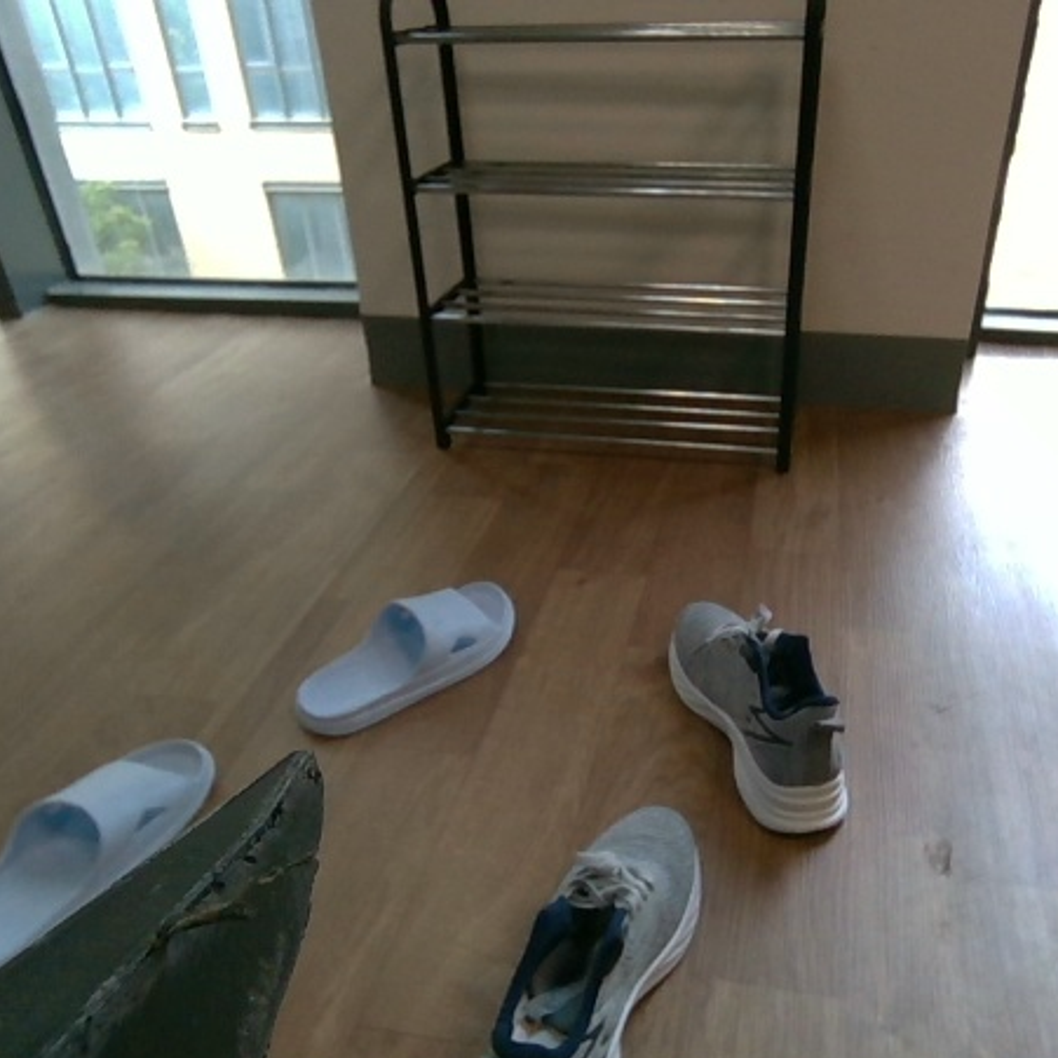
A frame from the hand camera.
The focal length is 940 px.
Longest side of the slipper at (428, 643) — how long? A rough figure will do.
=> ~23 centimetres.
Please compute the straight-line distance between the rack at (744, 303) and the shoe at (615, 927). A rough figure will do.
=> ~101 centimetres.
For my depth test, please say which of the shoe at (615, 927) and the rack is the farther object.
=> The rack.
